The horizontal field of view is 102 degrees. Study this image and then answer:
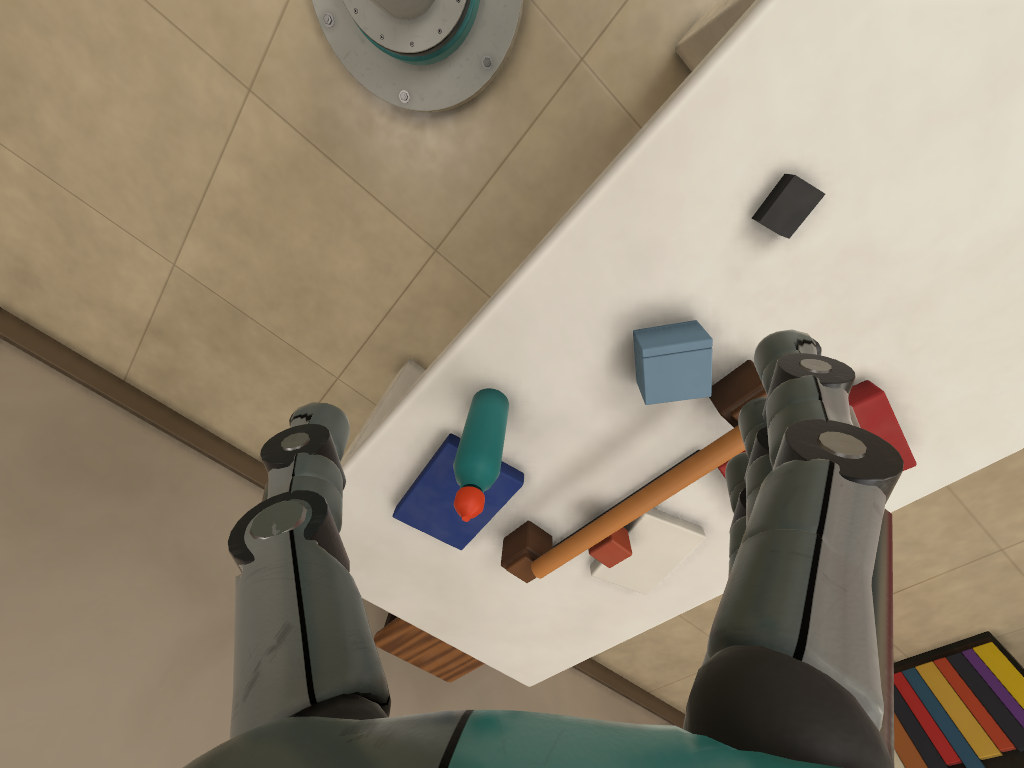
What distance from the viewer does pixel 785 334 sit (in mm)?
101

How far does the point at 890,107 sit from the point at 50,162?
1.903 meters

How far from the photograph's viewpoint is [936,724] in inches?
73.15

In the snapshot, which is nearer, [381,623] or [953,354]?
[953,354]

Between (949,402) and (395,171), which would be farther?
(395,171)

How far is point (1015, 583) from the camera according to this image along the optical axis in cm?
175.9

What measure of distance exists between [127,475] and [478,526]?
4.620ft

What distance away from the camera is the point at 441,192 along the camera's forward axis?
1.161 m

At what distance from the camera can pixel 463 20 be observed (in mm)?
890

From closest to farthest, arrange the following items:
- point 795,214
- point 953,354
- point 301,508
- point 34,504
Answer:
point 301,508
point 795,214
point 953,354
point 34,504

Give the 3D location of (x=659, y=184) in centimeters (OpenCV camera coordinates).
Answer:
(16.2, -21.8, 45.7)

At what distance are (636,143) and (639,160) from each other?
0.055 ft

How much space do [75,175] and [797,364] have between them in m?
1.836

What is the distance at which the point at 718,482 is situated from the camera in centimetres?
65.8

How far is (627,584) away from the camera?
76.0cm

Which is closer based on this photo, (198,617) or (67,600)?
(67,600)

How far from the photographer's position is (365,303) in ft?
4.400

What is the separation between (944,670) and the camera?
1936 mm

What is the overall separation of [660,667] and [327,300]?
2473mm

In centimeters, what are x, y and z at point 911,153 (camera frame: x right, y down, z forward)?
(40.9, -23.6, 42.6)

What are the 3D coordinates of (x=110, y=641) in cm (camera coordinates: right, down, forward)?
(-108.3, 69.4, 112.5)

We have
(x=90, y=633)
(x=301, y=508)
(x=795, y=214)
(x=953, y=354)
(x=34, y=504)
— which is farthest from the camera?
(x=34, y=504)

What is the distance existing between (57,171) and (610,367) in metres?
1.690
